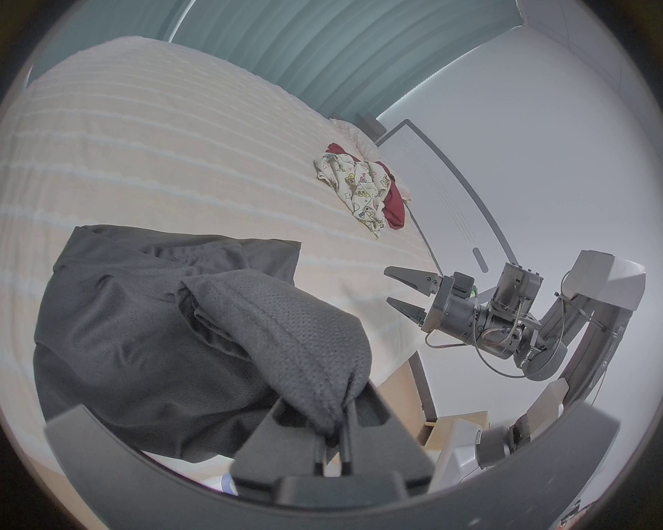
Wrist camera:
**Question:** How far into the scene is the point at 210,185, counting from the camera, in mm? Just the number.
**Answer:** 225

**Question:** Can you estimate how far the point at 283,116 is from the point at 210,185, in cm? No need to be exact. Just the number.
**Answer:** 55

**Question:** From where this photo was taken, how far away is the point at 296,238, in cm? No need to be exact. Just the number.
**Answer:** 30

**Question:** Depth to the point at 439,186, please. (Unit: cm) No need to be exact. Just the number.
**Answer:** 101

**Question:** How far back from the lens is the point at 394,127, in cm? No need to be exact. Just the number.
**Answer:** 125

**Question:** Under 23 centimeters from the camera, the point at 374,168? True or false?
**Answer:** False

